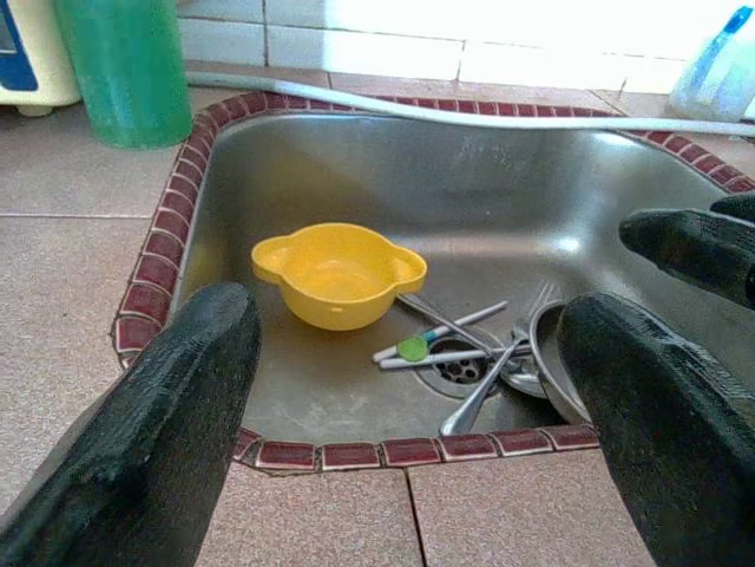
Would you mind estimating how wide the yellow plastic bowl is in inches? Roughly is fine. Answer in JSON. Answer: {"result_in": 5}
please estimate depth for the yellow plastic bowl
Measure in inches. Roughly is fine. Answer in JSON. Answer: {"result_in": 16}
